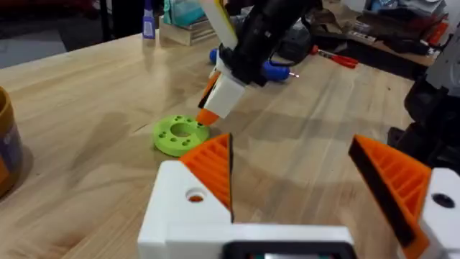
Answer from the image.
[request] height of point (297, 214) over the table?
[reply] 0 millimeters
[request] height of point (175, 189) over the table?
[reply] 194 millimeters
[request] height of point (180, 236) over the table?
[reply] 200 millimeters
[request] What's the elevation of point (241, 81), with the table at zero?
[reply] 126 millimeters
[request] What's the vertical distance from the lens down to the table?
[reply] 280 millimeters
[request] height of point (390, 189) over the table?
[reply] 200 millimeters
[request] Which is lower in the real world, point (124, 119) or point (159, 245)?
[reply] point (124, 119)
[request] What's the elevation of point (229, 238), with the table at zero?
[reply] 207 millimeters
